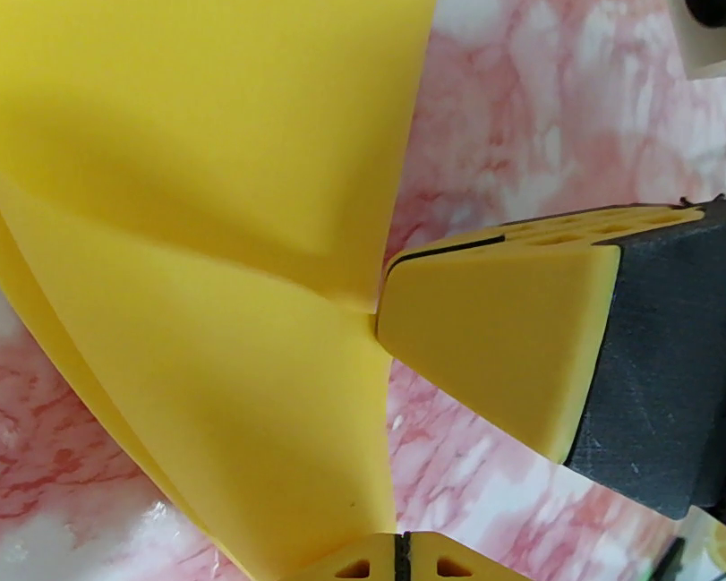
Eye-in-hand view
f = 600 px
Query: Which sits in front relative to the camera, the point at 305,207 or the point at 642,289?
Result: The point at 642,289.
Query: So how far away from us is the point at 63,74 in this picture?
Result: 7.7 cm.
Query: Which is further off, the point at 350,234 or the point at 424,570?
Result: The point at 350,234.
